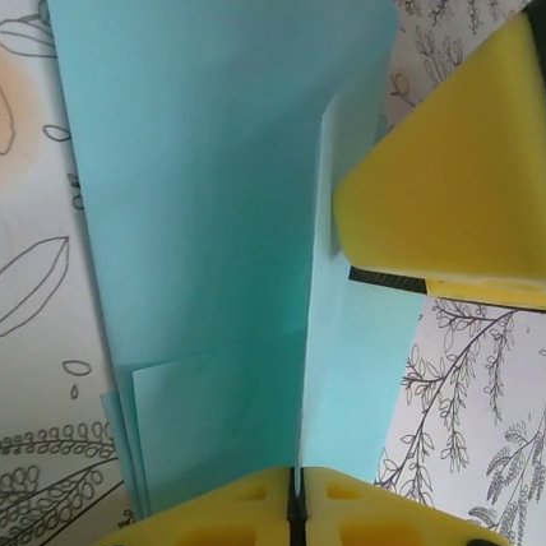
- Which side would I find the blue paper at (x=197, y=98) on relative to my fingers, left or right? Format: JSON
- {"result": "left"}
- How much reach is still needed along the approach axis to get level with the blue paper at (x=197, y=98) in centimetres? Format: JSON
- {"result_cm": 4}
